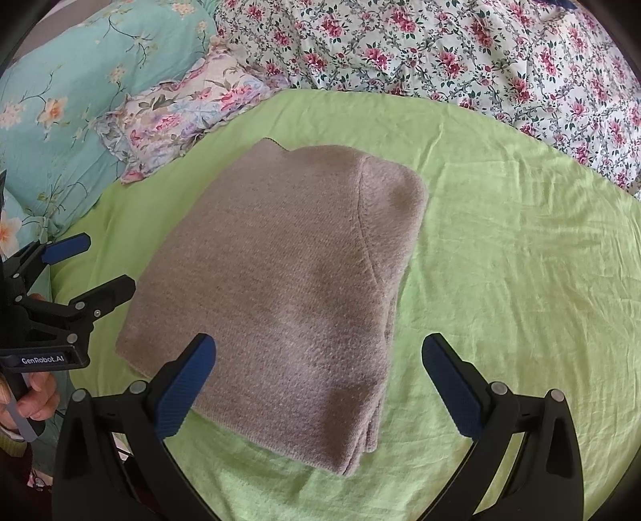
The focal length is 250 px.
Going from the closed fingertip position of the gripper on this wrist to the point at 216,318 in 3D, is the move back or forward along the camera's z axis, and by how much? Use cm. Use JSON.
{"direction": "forward", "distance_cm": 2.7}

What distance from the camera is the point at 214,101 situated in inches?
17.08

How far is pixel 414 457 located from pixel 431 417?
34 millimetres

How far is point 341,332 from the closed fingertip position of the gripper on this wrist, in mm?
19

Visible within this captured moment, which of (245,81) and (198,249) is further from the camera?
(245,81)

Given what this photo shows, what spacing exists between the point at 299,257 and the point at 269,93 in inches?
20.47

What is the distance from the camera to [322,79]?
453 mm

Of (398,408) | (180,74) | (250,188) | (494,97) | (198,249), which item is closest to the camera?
(398,408)

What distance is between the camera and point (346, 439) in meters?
0.120

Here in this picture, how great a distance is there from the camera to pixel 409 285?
0.691ft

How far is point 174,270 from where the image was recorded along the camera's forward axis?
17.4 centimetres

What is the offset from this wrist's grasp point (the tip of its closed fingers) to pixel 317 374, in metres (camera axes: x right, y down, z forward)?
(-0.002, 0.031, 0.014)

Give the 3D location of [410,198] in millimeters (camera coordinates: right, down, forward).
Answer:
(80, -58, 198)

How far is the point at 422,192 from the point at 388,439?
0.677 feet

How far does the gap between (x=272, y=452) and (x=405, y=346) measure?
0.434ft

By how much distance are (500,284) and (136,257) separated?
448 mm

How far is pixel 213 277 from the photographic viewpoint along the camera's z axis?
167 millimetres

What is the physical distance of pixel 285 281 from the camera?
16.0 centimetres

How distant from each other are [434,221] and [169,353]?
0.926ft

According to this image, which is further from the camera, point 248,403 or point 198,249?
point 198,249

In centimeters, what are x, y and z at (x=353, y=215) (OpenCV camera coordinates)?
(2.8, -3.9, 18.6)

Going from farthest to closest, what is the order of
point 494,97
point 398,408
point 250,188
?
point 494,97 → point 250,188 → point 398,408

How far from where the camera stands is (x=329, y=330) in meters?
0.146

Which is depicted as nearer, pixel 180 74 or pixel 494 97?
pixel 494 97

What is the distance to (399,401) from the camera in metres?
0.157

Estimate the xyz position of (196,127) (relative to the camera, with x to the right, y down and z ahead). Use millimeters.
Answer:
(-270, -310, 443)

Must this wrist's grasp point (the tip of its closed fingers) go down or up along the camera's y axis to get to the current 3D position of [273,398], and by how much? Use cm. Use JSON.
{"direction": "down", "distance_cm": 4.8}
